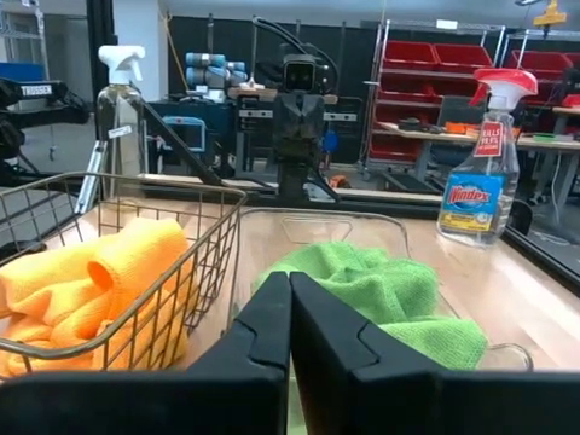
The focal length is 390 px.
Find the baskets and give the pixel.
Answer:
(209, 268)

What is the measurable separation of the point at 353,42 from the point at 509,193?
3803mm

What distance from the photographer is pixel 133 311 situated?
0.639ft

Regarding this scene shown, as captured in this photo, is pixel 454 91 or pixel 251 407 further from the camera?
pixel 454 91

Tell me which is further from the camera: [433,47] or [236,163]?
[433,47]

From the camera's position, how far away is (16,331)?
0.859ft

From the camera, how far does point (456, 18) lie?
3967mm

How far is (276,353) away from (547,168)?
4.321 metres

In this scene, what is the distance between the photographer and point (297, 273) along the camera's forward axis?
10.4cm

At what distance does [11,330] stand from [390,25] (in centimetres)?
436.7

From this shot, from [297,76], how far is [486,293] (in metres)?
0.390

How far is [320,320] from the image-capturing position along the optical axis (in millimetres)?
77

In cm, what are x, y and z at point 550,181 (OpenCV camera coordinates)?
(231.1, -31.7, 371.5)

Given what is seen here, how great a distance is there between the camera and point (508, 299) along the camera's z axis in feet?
1.669

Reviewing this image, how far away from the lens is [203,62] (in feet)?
8.901

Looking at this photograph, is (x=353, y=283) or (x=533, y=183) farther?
(x=533, y=183)

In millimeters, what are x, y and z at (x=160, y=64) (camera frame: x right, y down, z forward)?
(-1167, -1371, 3412)

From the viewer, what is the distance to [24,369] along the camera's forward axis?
0.229m
